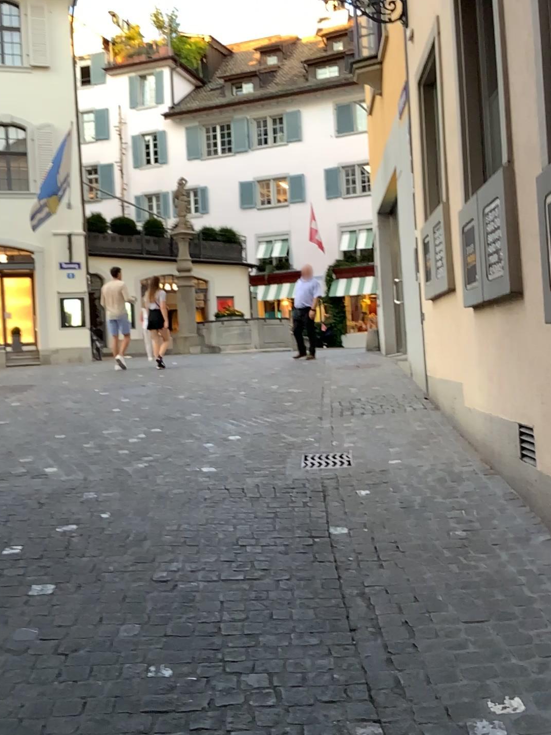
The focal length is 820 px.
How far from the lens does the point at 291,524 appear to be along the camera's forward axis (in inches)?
178

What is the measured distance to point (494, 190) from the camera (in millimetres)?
4777

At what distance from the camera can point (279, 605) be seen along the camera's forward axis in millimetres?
3454

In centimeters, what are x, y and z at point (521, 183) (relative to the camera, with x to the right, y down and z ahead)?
(123, -92, 406)

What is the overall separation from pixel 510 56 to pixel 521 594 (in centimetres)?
256

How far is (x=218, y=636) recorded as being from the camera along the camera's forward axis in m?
3.17

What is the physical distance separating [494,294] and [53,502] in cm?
291

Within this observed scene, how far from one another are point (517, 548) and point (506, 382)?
1207 mm

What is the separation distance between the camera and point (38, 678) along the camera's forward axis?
2854 mm

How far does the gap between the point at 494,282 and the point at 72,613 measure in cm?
298

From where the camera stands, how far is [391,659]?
2937mm

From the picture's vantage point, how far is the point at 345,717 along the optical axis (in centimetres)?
258

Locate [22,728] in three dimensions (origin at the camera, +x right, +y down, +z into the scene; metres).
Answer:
(-0.77, 1.10, 2.56)

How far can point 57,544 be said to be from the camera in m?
4.20

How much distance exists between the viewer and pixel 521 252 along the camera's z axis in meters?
4.19

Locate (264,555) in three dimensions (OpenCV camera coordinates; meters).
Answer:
(-0.05, 0.92, 4.05)
